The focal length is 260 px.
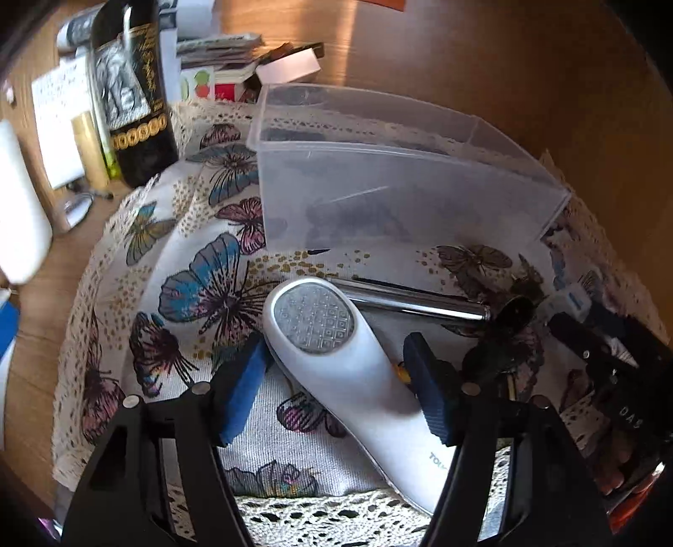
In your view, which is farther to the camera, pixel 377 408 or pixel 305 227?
pixel 305 227

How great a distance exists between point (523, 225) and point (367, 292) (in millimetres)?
162

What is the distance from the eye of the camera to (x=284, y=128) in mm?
252

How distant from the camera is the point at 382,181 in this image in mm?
125

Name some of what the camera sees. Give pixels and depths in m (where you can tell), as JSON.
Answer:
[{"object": "clear plastic bin", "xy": [400, 185]}, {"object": "butterfly cloth", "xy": [202, 294], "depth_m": 0.129}, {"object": "chrome tube", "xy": [412, 301], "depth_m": 0.137}, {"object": "dark wine bottle", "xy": [130, 92]}]

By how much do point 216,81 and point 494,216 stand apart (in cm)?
29.2

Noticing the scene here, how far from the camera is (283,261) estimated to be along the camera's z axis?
0.496 ft

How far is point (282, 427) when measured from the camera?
0.313 ft

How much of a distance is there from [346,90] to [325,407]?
0.834ft

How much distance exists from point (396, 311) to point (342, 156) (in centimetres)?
8.5

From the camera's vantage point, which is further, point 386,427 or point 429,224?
point 429,224

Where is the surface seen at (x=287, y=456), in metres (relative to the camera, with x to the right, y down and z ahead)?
(-0.020, 0.077, 0.087)

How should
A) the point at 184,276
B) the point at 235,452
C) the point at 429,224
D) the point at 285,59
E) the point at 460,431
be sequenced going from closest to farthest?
the point at 460,431
the point at 235,452
the point at 184,276
the point at 429,224
the point at 285,59

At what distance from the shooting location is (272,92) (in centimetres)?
20.1

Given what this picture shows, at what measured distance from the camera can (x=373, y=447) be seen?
0.09 meters

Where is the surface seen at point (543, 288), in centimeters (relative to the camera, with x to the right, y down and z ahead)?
(18.4, 1.4, 17.6)

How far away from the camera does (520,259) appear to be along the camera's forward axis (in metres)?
0.19

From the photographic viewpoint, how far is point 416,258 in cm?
16.7
